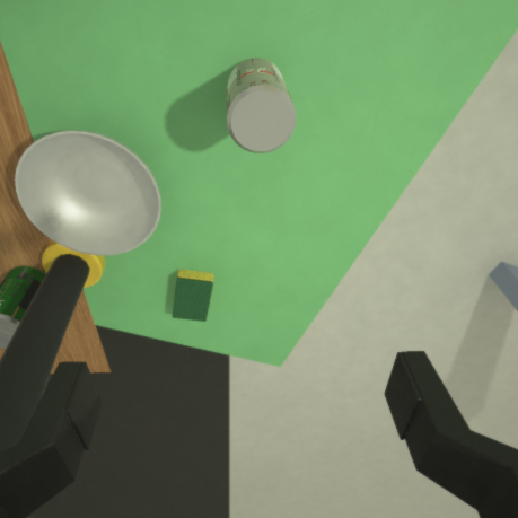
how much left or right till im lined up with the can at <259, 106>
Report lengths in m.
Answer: 0.023 m right.
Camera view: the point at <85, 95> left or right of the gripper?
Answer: Left.
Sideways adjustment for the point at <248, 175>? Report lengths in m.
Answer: 0.021 m right.
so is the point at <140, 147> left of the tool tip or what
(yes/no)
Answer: Yes.
